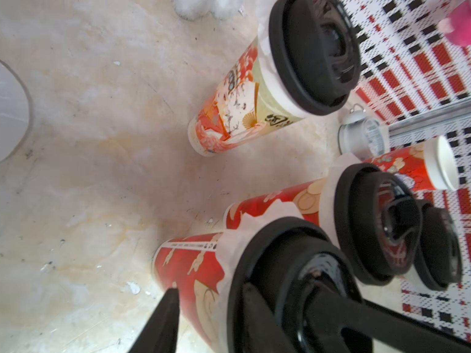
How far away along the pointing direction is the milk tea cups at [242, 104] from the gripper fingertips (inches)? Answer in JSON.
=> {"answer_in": 5}
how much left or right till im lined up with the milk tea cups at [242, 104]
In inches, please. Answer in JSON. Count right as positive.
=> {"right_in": 1}
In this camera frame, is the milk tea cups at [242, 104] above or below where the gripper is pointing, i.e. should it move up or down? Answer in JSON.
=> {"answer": "up"}
